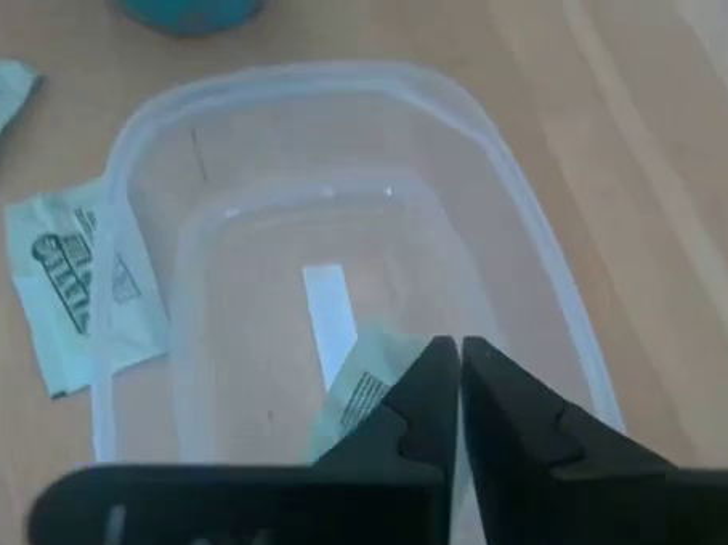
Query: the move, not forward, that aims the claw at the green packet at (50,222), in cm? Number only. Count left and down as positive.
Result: +11.6, -2.1
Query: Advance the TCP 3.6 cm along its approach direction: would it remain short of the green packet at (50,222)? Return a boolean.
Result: true
